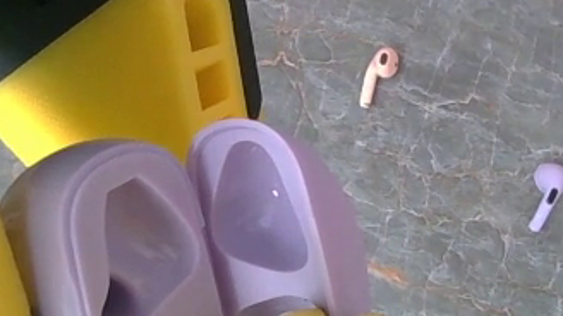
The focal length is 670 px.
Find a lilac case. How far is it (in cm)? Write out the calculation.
Location: (150, 267)
Opposite edges: (34, 308), (337, 183)
Size in pixels = √((337 − 34)² + (308 − 183)²) = 328 px
Actual size ≈ 4.2 cm
Distance from the camera = focal length × actual size / size in pixels = 670 × 4.2 / 328 = 8.6 cm
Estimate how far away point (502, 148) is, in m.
0.33
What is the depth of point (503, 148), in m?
0.33
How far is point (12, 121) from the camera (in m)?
0.13
